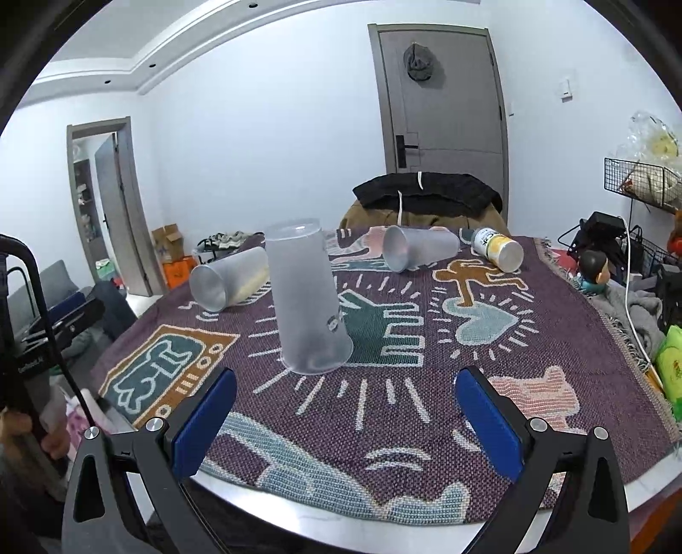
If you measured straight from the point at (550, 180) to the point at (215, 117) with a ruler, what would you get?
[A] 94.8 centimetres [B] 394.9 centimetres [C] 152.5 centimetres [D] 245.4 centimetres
[D] 245.4 centimetres
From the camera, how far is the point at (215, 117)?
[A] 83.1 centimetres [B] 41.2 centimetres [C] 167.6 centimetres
[C] 167.6 centimetres
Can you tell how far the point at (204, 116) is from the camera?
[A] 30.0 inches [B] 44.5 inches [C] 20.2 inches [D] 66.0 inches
[D] 66.0 inches
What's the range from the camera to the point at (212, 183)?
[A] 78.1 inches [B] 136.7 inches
[A] 78.1 inches
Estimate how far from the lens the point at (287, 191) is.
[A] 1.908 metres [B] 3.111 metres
[A] 1.908 metres
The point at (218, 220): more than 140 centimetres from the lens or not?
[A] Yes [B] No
[A] Yes
